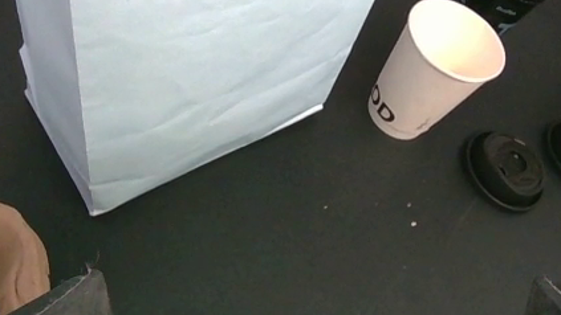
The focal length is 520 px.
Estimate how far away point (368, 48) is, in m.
0.54
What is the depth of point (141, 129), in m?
0.29
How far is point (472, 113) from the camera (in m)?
0.54
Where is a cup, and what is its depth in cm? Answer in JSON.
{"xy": [448, 52], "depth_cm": 46.3}
